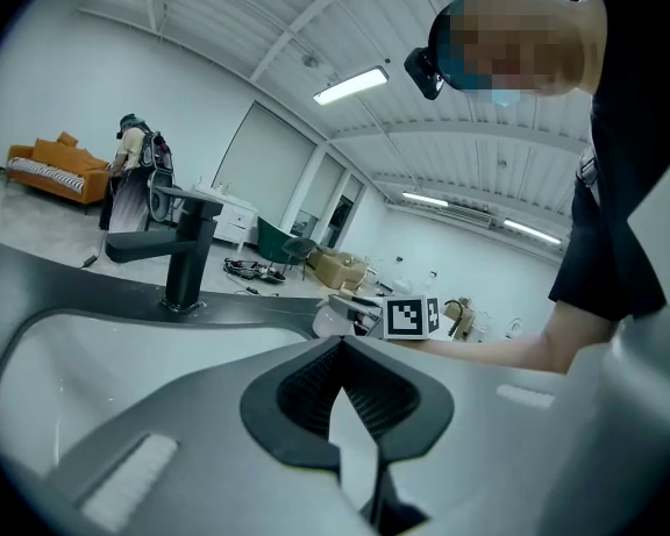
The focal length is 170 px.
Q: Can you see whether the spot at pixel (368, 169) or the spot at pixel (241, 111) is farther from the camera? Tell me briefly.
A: The spot at pixel (368, 169) is the farther one.
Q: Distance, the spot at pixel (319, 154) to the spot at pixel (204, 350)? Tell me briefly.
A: approx 4.00m
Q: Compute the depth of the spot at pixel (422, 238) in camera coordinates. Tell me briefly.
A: Maybe 4.54m.
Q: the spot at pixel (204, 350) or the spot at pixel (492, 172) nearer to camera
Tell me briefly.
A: The spot at pixel (204, 350) sits closer.
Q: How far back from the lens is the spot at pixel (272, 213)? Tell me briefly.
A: It's 3.40m away.
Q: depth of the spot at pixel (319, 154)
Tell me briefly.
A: 3.29m or so.
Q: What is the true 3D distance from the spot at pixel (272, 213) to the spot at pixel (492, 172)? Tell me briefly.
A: About 4.05m, straight-line.
